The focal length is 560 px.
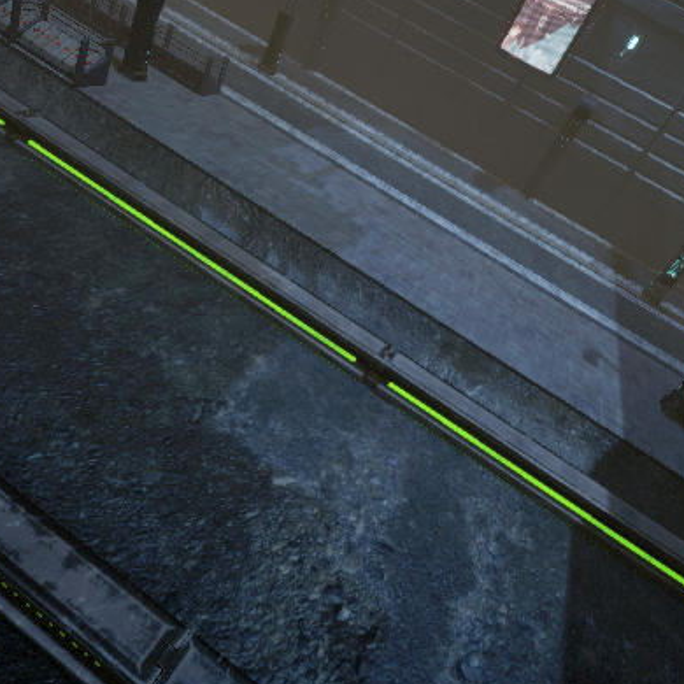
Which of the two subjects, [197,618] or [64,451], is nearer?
[197,618]

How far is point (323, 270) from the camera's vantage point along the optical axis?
13.1m

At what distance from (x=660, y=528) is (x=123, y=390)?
1004cm

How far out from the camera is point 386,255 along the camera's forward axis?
46.2 ft

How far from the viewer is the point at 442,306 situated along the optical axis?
13291mm

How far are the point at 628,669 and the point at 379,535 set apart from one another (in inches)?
172

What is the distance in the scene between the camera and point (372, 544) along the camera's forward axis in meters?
9.09

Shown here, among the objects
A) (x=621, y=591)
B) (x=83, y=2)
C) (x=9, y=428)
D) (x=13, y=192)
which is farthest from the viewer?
(x=83, y=2)

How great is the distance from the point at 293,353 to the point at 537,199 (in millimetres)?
17734

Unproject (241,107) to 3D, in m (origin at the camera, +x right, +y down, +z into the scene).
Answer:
(-3.34, -7.80, 17.81)

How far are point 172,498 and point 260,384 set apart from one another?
278 cm

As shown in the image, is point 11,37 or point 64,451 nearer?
point 64,451

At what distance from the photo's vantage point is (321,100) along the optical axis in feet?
73.3

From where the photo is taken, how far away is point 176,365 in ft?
33.1

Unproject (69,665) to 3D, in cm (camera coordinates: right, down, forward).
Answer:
(-273, 318, 636)

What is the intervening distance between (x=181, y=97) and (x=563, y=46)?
51.7 feet

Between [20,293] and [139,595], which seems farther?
[20,293]

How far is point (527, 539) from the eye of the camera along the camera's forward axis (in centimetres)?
1047

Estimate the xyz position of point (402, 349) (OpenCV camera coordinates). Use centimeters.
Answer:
(137, 10, 1269)

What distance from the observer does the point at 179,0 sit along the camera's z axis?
25440 millimetres

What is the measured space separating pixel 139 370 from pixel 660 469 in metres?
10.6

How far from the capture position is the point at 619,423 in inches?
495

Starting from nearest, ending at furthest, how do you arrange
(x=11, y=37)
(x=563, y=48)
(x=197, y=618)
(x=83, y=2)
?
(x=197, y=618) < (x=11, y=37) < (x=83, y=2) < (x=563, y=48)
